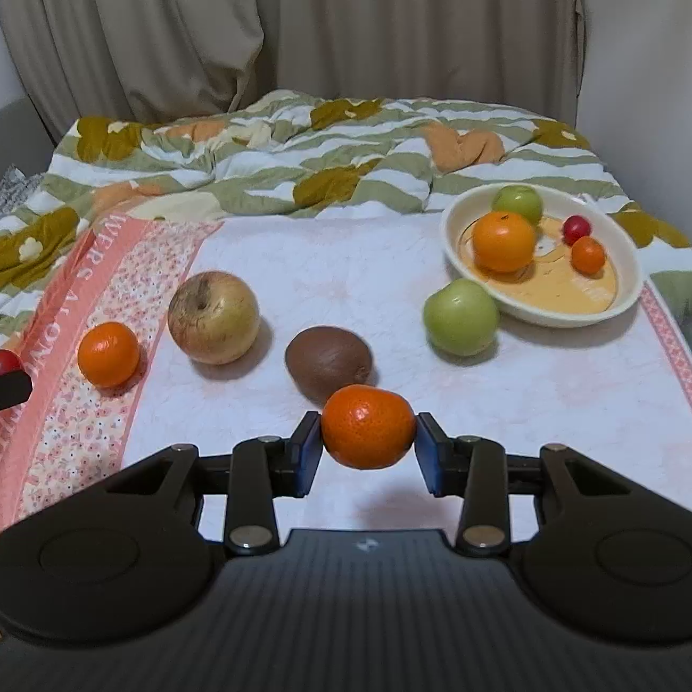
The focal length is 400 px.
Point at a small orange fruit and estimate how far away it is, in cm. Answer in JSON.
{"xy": [367, 423], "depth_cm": 12.8}
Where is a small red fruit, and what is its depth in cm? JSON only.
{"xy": [577, 227], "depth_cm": 35.5}
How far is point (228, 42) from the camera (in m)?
0.998
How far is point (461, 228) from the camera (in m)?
0.378
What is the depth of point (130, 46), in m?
0.948
